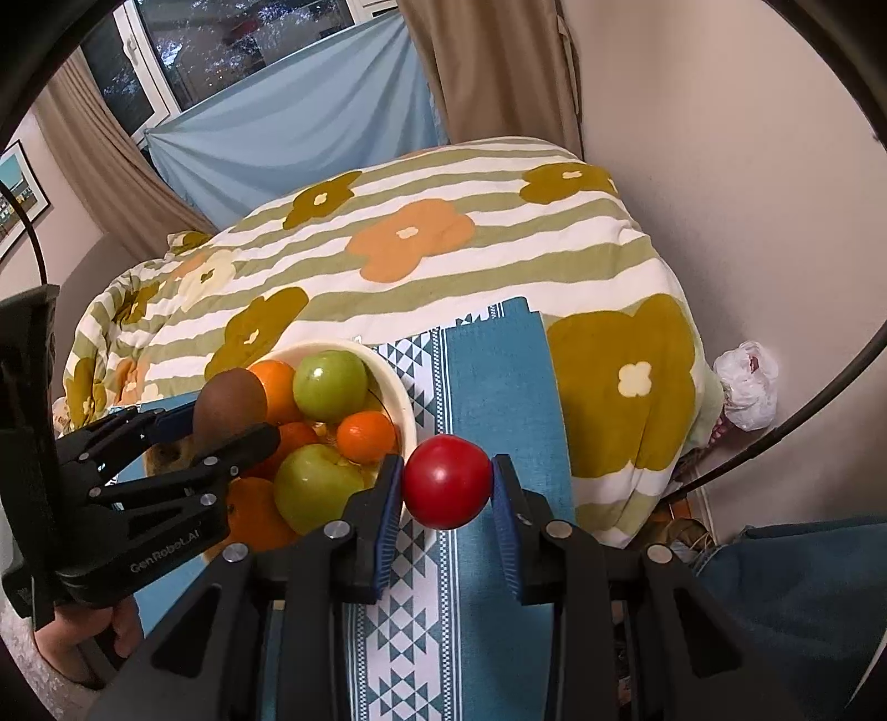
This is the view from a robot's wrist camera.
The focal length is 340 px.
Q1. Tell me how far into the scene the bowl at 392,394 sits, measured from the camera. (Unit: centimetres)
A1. I'd say 21.5 centimetres.

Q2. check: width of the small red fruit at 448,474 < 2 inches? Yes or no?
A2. Yes.

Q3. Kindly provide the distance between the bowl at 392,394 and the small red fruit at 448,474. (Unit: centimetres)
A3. ~11.5 centimetres

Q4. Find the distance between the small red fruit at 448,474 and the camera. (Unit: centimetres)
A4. The small red fruit at 448,474 sits about 10.7 centimetres away.

